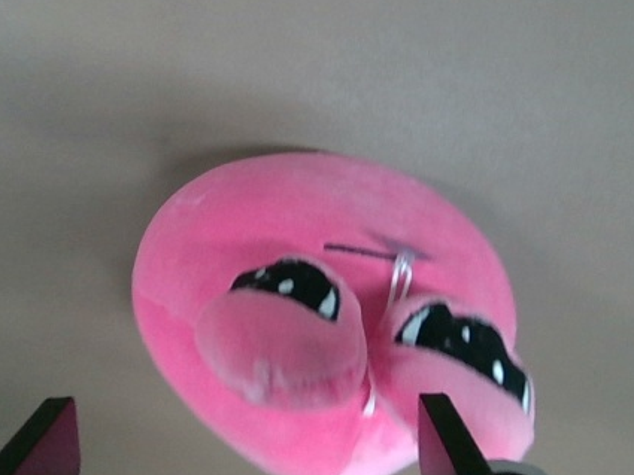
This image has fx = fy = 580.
In this photo, of the spot at (276, 441) and the spot at (542, 21), the one closer to the camera is the spot at (276, 441).
In terms of distance to the camera, between the spot at (324, 387) and the spot at (88, 300) the larger belongs to the spot at (88, 300).
From the lens, the spot at (633, 325) is about 36.8cm away.
